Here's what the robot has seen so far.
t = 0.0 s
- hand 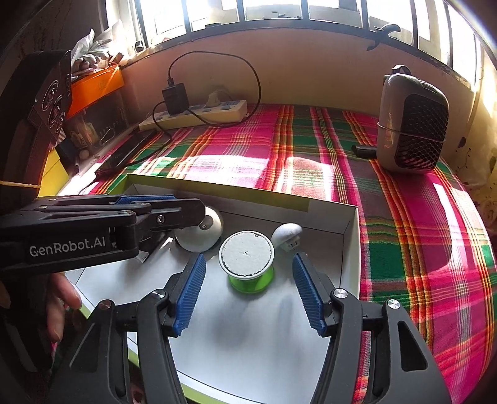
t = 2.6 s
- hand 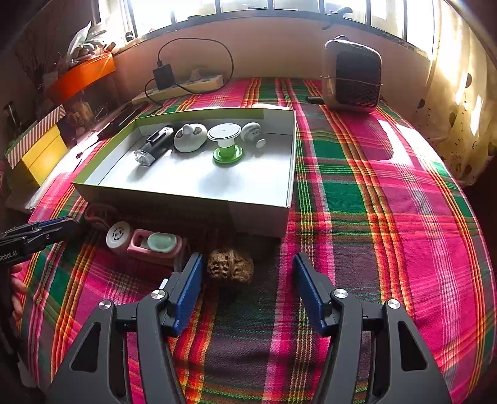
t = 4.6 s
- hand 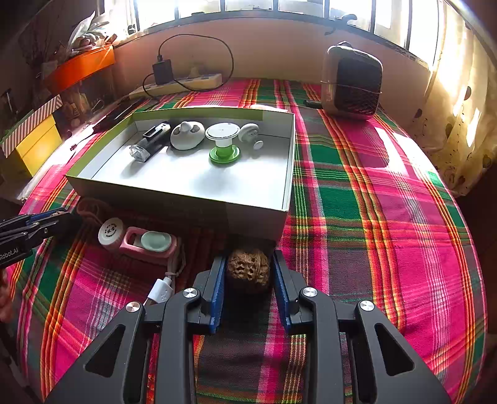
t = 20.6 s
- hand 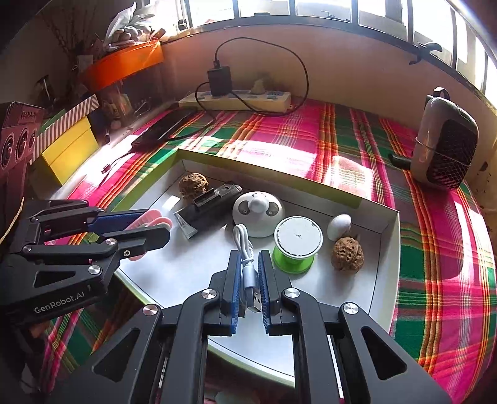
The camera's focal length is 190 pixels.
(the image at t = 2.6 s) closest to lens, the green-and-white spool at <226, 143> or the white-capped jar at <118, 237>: The white-capped jar
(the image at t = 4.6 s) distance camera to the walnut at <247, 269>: 0.10 meters
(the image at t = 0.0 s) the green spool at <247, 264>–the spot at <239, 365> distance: 0.07 meters
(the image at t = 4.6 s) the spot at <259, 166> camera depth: 0.19 meters
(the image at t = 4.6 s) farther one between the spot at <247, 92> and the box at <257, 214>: The spot at <247, 92>
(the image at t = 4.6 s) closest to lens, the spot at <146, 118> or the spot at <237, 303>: The spot at <237, 303>
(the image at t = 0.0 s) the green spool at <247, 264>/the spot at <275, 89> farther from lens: The spot at <275, 89>
